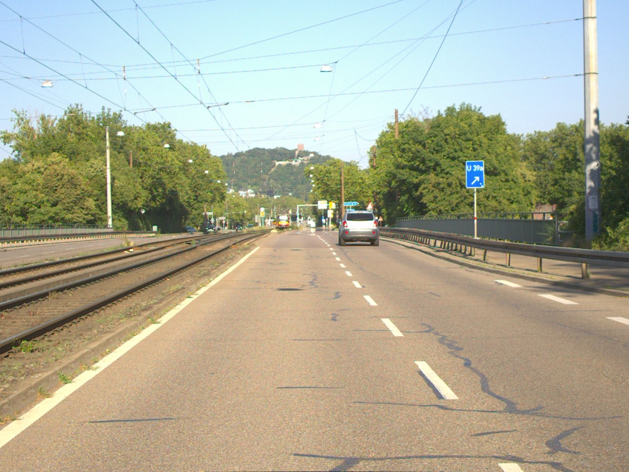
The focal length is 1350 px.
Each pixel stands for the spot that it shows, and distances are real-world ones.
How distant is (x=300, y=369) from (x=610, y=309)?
9.71 m

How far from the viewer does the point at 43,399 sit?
36.1 ft

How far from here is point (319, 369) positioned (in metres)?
13.6

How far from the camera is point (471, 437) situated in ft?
30.6

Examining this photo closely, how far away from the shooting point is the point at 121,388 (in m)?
12.0

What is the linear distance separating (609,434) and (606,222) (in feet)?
117

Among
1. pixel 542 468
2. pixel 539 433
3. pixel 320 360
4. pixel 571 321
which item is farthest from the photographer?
pixel 571 321

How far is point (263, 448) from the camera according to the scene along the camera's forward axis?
352 inches

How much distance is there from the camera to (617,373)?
13230mm

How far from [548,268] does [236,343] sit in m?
18.8

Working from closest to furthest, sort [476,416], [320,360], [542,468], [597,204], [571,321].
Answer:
[542,468] < [476,416] < [320,360] < [571,321] < [597,204]

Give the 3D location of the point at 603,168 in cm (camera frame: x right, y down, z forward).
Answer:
(952, -219, 4444)

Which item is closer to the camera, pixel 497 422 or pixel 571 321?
pixel 497 422

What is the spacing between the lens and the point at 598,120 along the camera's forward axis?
44569mm

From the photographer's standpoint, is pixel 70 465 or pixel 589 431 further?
pixel 589 431

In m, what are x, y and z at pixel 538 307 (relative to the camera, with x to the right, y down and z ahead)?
(3.71, 1.18, 22.29)

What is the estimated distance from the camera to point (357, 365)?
46.2ft

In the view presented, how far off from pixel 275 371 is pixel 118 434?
13.0ft

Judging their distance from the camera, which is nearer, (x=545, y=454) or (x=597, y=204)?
(x=545, y=454)

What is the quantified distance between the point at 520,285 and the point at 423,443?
20345mm

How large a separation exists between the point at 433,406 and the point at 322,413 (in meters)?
1.01

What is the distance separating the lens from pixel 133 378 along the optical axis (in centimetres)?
1265

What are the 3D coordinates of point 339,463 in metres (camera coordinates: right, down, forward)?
(0.16, 1.42, 8.47)
